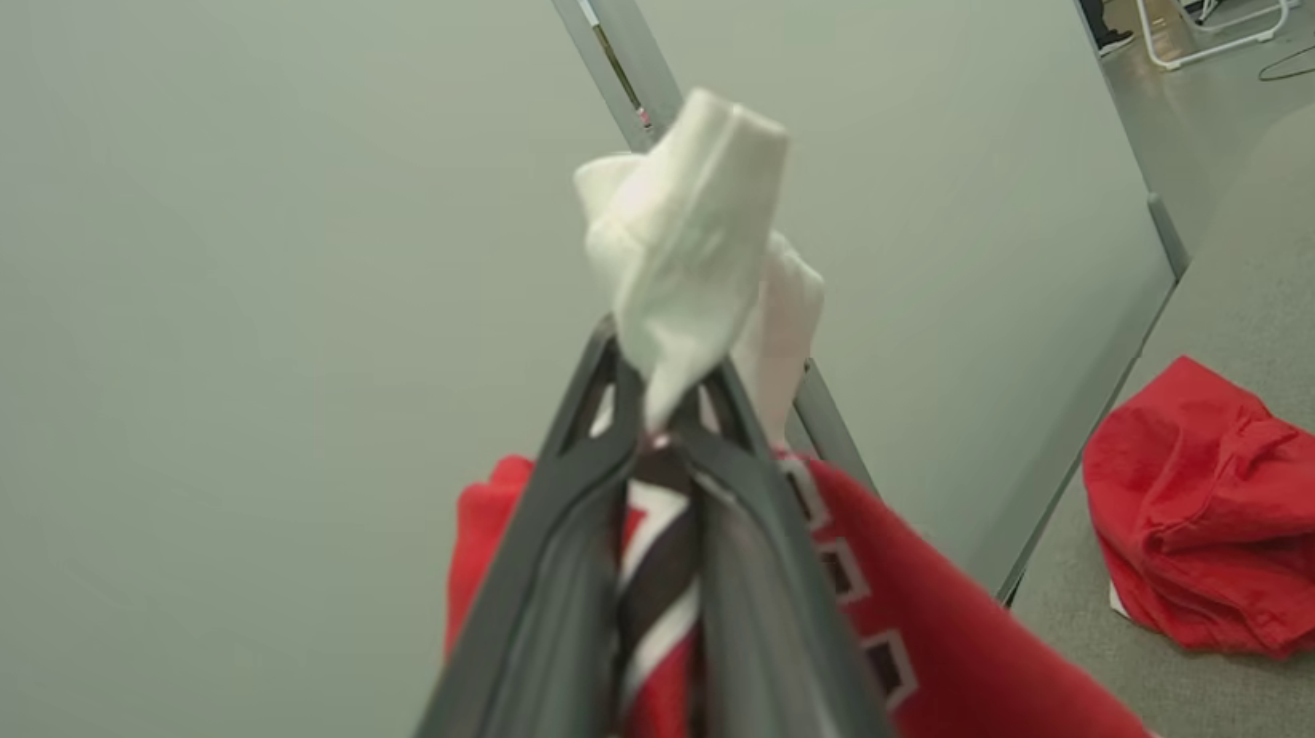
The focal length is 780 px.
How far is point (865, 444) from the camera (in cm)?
84.0
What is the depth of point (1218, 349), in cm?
66.5
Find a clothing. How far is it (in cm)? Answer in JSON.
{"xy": [1259, 513], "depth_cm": 39.2}
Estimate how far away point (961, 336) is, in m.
0.979
